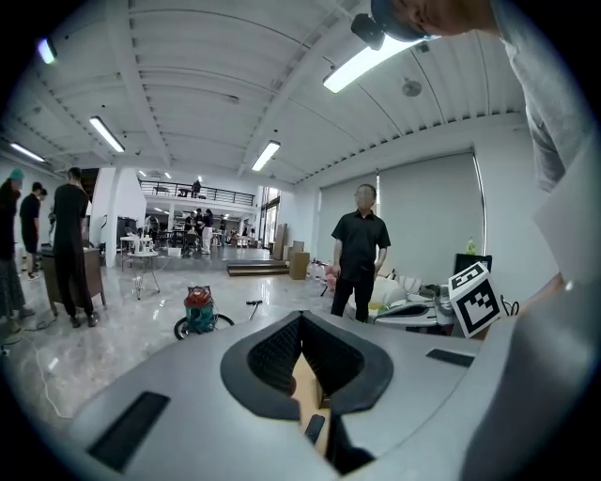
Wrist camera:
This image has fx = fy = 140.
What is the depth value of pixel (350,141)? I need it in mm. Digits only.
2176
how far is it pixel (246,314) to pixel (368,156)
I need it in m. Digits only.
3.355
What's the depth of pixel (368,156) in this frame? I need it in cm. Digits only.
230.7
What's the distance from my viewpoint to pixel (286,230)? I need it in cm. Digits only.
495.5
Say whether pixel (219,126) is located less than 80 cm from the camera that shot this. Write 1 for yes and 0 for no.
0
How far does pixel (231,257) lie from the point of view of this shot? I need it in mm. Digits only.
4212
